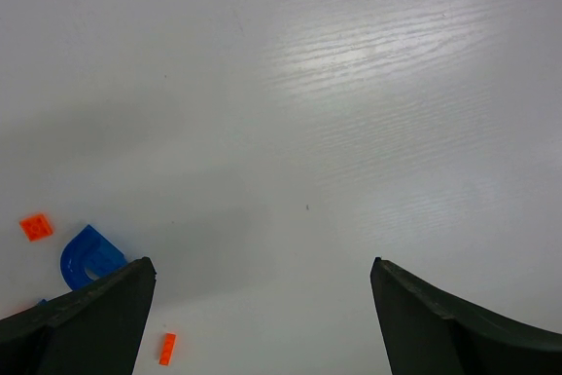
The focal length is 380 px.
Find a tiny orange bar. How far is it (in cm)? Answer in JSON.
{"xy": [169, 341], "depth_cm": 30.2}
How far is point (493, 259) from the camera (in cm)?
32.0
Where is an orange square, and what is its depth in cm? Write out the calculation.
Pixel: (37, 227)
Edge pixels: (25, 233), (47, 221)
Size in the image = sqrt((47 - 25)^2 + (233 - 221)^2) = 25 px
True size ≈ 1.8 cm
Distance from the camera = focal length * true size / size in the image = 380 * 1.8 / 25 = 27.4 cm
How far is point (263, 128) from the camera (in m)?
0.264
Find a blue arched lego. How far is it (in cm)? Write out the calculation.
Pixel: (89, 251)
Edge pixels: (61, 268), (110, 243)
Size in the image = sqrt((110 - 61)^2 + (268 - 243)^2) = 55 px
True size ≈ 3.8 cm
Distance from the camera = focal length * true size / size in the image = 380 * 3.8 / 55 = 26.3 cm
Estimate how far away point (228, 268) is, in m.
0.293
